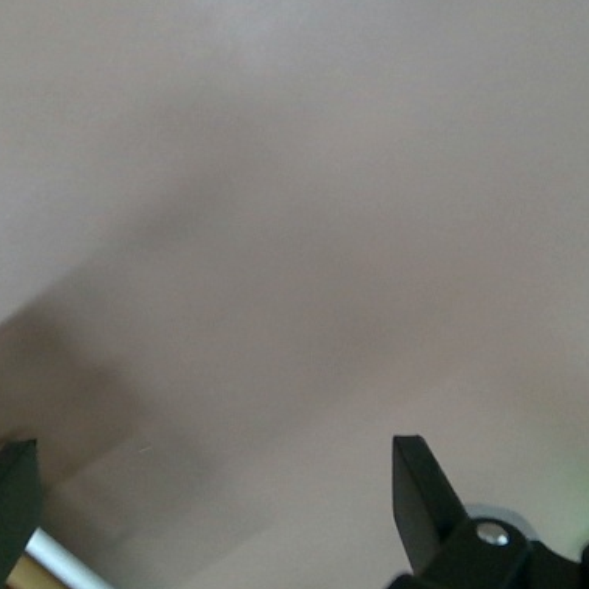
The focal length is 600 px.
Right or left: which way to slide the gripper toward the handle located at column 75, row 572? left
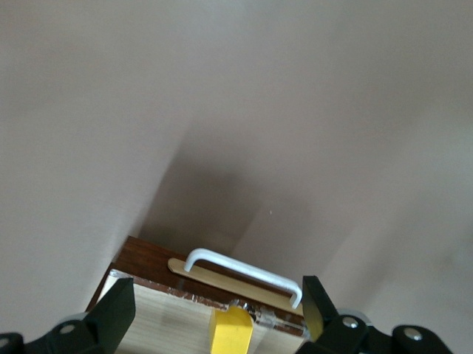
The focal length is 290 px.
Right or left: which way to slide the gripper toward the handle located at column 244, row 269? right
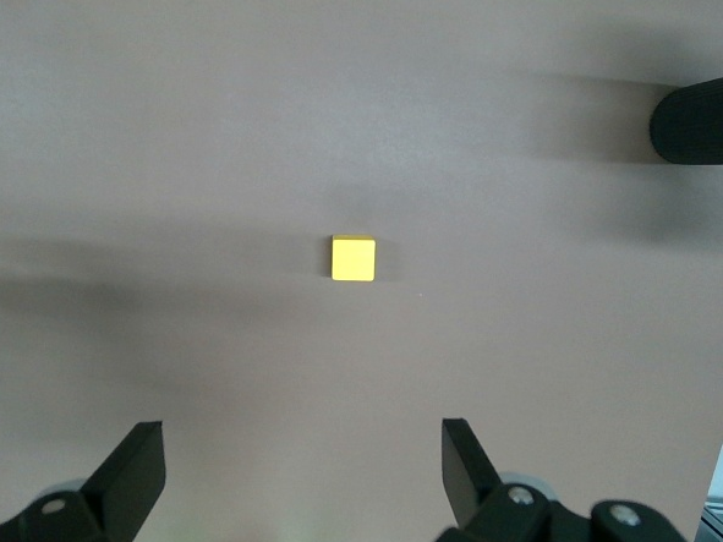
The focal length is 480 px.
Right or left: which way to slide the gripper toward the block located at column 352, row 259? right
